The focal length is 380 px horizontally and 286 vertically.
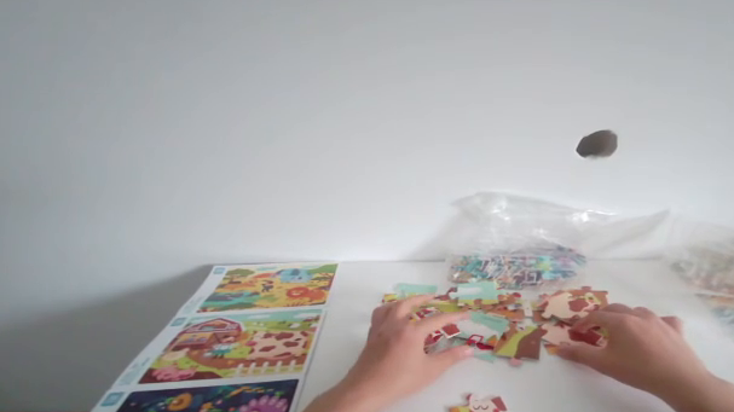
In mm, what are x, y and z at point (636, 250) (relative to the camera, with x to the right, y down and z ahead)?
(350, 70, 427)

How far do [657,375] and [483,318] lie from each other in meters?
0.182

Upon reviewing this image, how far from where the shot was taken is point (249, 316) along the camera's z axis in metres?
0.464

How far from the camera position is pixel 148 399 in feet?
1.179

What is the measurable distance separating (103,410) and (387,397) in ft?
0.855

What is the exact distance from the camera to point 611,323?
0.276 metres

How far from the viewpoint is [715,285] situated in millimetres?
306

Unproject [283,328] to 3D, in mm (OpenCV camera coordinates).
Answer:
(-94, 182, 433)

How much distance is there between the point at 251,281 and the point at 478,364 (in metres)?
0.343

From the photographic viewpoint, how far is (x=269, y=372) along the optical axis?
14.43 inches

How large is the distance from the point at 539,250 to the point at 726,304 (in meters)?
0.227

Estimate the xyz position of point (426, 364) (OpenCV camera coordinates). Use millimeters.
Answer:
(48, 183, 303)

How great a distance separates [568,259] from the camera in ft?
1.419

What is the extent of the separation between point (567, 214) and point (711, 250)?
0.553ft

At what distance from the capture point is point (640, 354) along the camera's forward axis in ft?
0.770

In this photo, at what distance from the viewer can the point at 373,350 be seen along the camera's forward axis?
12.37 inches

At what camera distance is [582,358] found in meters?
0.285
